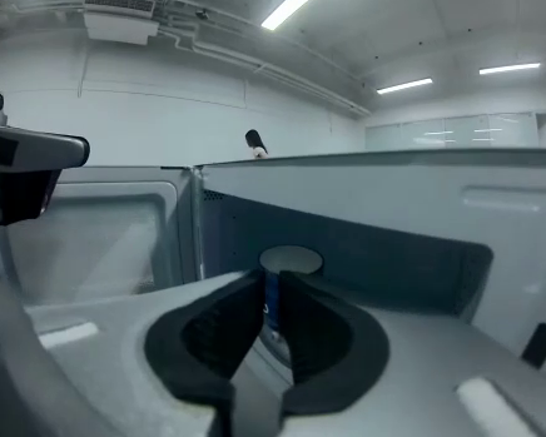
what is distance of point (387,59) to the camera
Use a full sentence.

Point (387,59) has a depth from the camera of 311.1 cm.

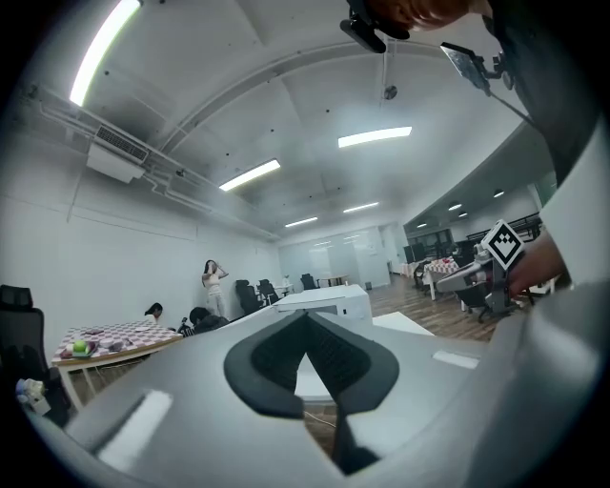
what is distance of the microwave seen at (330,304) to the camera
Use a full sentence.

The microwave seen at (330,304) has a depth from the camera of 62.4 cm.

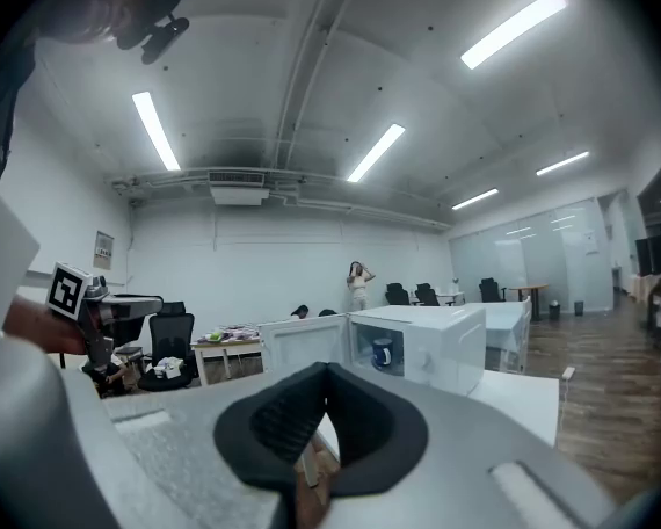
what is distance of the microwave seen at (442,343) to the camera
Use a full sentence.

The microwave seen at (442,343) has a depth from the camera of 33.7 cm.

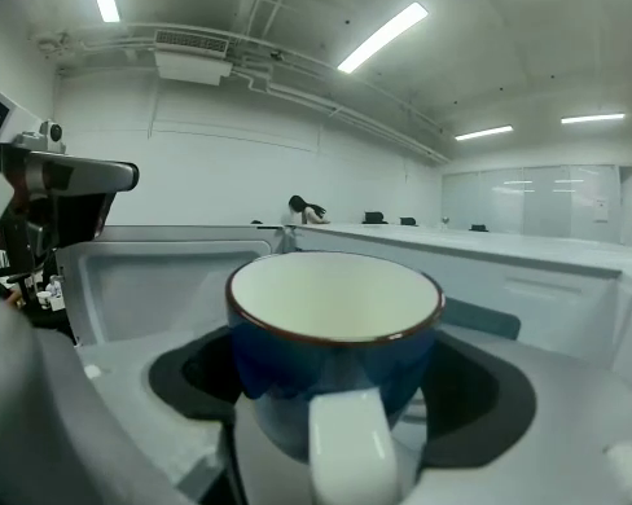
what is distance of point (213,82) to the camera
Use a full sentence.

Point (213,82) has a depth from the camera of 204.1 cm.

